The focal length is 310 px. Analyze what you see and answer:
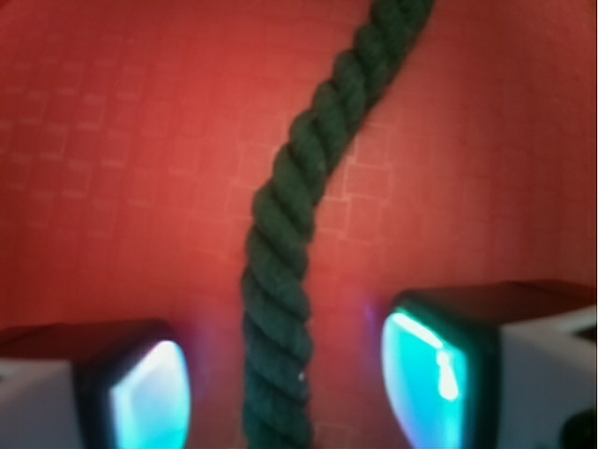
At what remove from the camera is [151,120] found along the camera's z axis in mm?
85

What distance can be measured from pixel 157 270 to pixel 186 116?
43 mm

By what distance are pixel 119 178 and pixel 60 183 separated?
0.02 m

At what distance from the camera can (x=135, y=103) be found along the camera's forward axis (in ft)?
0.28

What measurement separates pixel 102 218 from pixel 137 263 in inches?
0.64

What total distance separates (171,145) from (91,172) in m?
0.02

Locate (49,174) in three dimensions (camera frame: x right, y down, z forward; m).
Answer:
(-0.068, -0.016, 0.084)

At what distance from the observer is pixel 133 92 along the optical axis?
3.39 inches

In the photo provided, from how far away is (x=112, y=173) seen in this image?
84 mm

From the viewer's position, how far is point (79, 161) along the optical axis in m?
0.09

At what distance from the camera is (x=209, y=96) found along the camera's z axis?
86 millimetres

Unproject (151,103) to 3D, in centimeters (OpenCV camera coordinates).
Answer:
(-3.8, -3.6, 8.6)

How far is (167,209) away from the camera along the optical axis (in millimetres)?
83

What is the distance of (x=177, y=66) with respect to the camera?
0.284 ft
